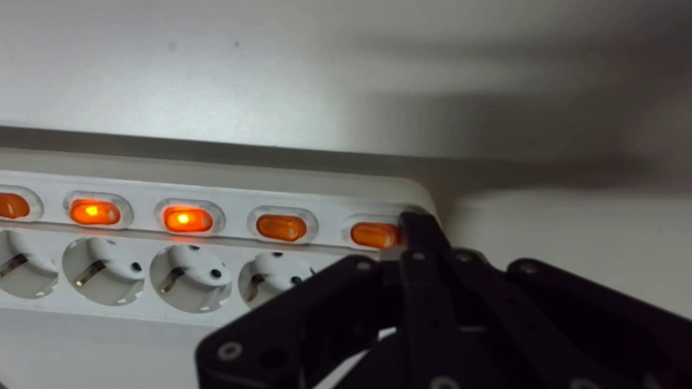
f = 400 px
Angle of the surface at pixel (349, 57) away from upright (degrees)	90°
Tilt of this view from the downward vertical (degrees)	25°
